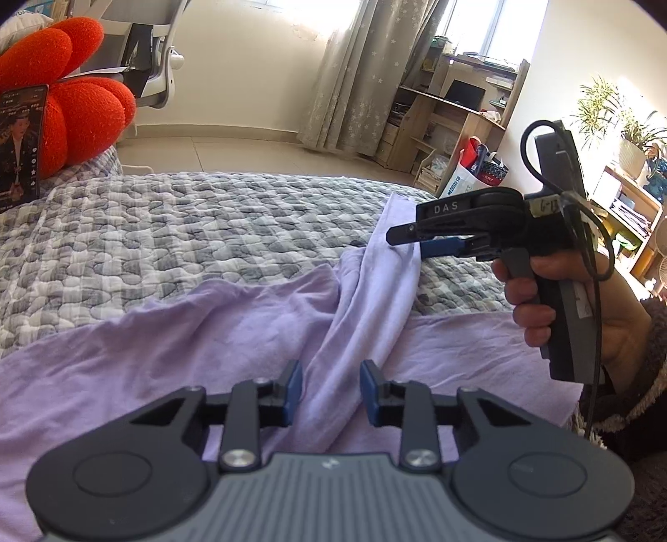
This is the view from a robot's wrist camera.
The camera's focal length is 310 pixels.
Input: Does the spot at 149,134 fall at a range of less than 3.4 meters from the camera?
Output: yes
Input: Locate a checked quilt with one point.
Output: 175,234
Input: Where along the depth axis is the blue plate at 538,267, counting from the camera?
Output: No blue plate in view, so I can't say.
